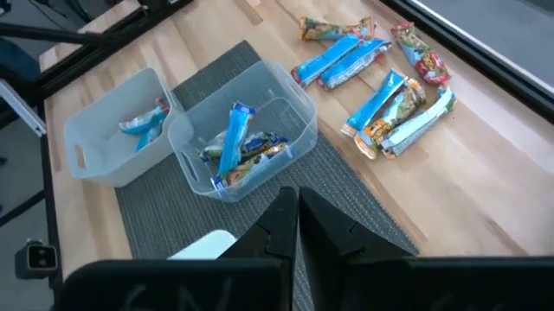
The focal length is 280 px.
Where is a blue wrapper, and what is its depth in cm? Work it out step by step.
Pixel: (357, 122)
Edge pixels: (347, 134), (399, 74)
Span in pixels = sqrt((399 - 347)**2 + (134 - 74)**2) = 79 px
Real span ~ 12.1 cm
Distance from the camera = focal length * real span / span in pixels = 280 * 12.1 / 79 = 42.9 cm
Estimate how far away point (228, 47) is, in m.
0.577
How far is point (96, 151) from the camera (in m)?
0.528
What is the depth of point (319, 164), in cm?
41.8
